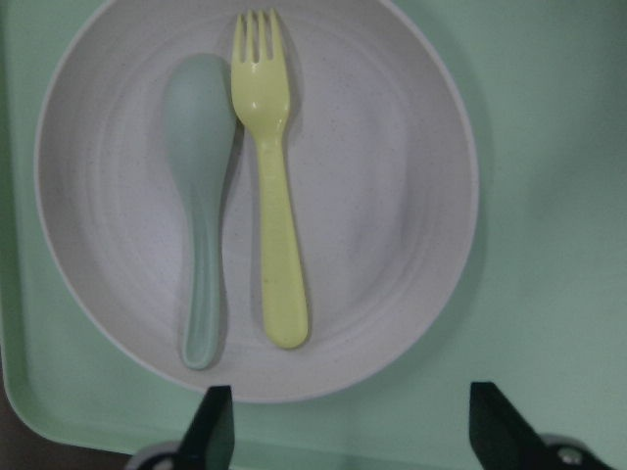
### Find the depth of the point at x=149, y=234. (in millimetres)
roughly 232 mm

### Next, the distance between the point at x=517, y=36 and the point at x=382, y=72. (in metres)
roughly 0.059 m

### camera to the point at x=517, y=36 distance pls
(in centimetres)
roughly 19.4 cm

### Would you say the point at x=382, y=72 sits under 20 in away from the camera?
yes

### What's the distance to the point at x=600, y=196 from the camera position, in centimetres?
roughly 20.7 cm

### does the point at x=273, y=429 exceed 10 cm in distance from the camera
yes

